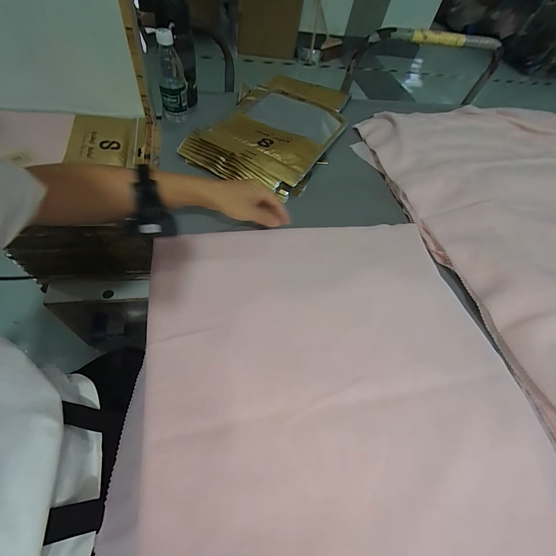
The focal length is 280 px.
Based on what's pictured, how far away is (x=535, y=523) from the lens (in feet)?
1.114

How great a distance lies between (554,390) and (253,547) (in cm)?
46.1

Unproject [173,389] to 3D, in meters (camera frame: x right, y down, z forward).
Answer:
(-0.139, 0.146, 0.369)

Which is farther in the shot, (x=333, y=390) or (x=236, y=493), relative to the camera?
(x=333, y=390)

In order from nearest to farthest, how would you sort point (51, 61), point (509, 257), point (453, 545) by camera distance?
point (453, 545) → point (509, 257) → point (51, 61)

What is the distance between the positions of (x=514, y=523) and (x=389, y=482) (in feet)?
0.460

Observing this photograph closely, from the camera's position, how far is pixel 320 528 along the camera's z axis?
32.0cm

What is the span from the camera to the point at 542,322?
1.523ft

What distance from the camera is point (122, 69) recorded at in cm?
57.4

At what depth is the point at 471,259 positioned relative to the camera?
20.47 inches

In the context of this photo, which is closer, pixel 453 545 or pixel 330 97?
pixel 453 545

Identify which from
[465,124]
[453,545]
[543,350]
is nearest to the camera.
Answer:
[453,545]

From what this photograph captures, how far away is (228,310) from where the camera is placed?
0.447 meters

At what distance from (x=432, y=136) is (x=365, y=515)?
31.69 inches

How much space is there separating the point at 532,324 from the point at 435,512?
1.062 feet

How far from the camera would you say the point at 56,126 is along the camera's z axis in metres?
0.673

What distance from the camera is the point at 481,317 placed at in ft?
1.635

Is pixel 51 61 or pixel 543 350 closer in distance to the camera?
pixel 543 350

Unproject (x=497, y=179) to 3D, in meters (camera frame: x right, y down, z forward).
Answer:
(0.492, -0.223, 0.650)

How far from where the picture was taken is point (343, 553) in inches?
12.25

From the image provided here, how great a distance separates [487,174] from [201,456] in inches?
31.21

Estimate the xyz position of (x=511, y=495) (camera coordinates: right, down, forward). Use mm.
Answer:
(278, 260, 352)

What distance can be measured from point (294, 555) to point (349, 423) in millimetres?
146
